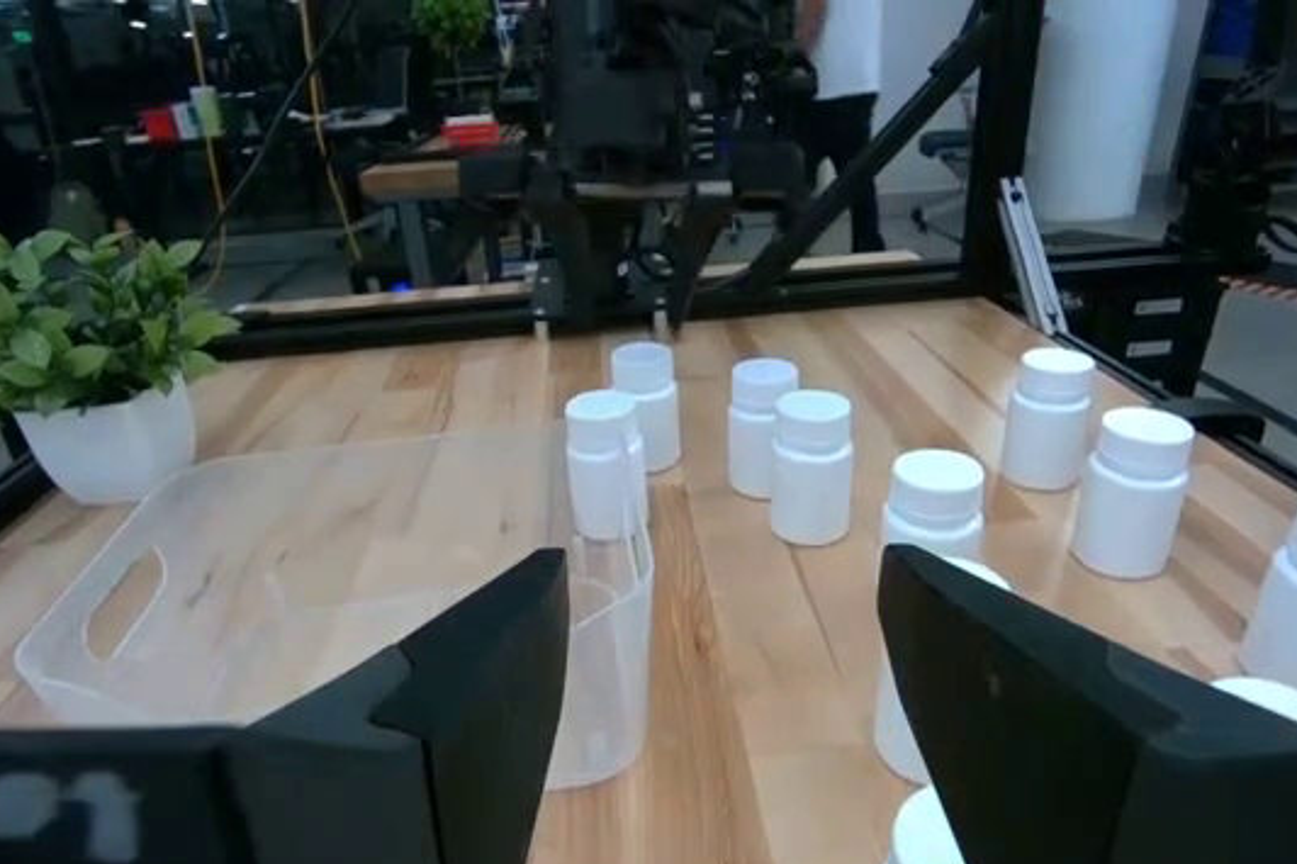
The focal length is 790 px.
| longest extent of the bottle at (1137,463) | 3.0in |
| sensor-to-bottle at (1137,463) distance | 13.2in |
